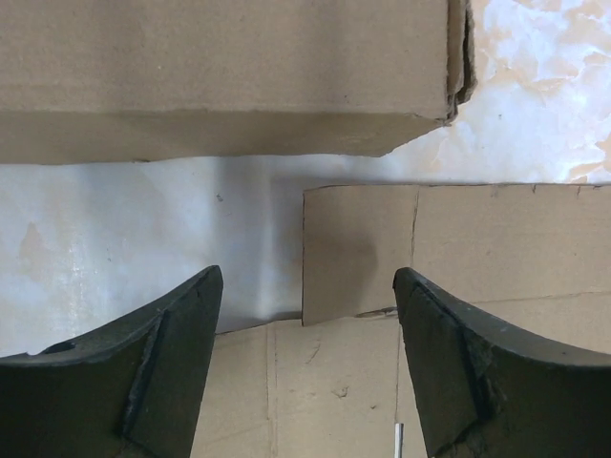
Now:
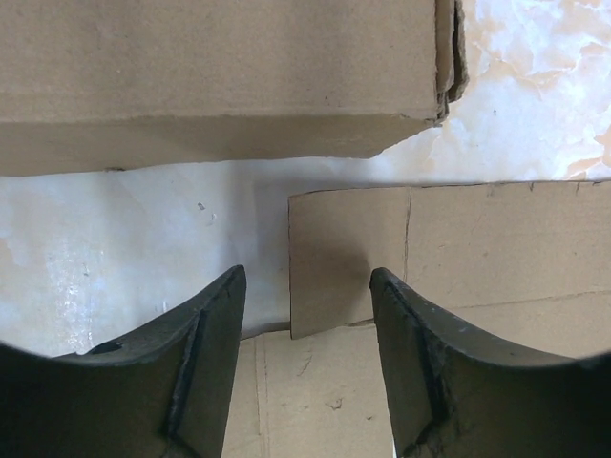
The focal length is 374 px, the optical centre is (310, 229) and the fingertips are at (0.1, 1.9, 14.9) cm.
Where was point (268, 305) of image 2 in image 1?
[281, 294]
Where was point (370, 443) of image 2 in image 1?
[374, 431]
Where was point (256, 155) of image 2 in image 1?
[275, 150]
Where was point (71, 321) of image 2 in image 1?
[94, 303]
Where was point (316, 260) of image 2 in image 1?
[328, 252]
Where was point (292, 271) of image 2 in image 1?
[305, 262]
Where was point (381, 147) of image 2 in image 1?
[392, 146]
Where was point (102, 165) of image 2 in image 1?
[128, 156]
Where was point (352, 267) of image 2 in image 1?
[361, 260]
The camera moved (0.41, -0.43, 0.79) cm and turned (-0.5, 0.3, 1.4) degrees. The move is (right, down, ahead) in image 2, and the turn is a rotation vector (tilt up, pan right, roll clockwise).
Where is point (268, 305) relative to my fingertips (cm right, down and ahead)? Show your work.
Same point in image 1: (281, 294)
Lens distortion: small
Without the rotation = (281, 294) rotated by (0.5, -0.3, -1.4) degrees = (281, 291)
Parallax in y = 291 - 305 = -14 px
Pixels from centre = 291 - 229 = 62 px
Depth = (focal length × move down - pixels from centre × move ahead) / parallax = (374 × (-0.43) - 62 × 0.79) / (-14) = (-160.82 - 48.98) / (-14) = -209.8 / (-14) = 15.0 cm
Right of the camera = (x - centre x) × depth / focal length = (268 - 310) × 15.0 / 374 = -1.7 cm
Down from the camera = (y - centre y) × depth / focal length = (305 - 229) × 15.0 / 374 = 3.0 cm
From the fingertips = (right, down, depth) - fingertips = (-1.7, 3.0, 15.0) - (0.1, 1.9, 14.9) = (-1.8, 1.1, 0.1) cm
Between the fingers? yes
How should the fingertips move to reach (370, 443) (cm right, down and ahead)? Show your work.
Same point in image 1: (374, 431)
Lens distortion: small
Without the rotation = (374, 431) rotated by (0.5, -0.3, -1.4) degrees = (377, 425)
Parallax in y = 425 - 443 = -18 px
Pixels from centre = 425 - 229 = 196 px
Depth = (focal length × move down - pixels from centre × move ahead) / parallax = (374 × (-0.43) - 196 × 0.79) / (-18) = (-160.82 - 154.84) / (-18) = -315.66 / (-18) = 17.5 cm
Right of the camera = (x - centre x) × depth / focal length = (370 - 310) × 17.5 / 374 = 2.8 cm
Down from the camera = (y - centre y) × depth / focal length = (443 - 229) × 17.5 / 374 = 10.0 cm
From the fingertips = (right, down, depth) - fingertips = (2.8, 10.0, 17.5) - (0.1, 1.9, 14.9) = (2.7, 8.1, 2.6) cm
Between the fingers? no
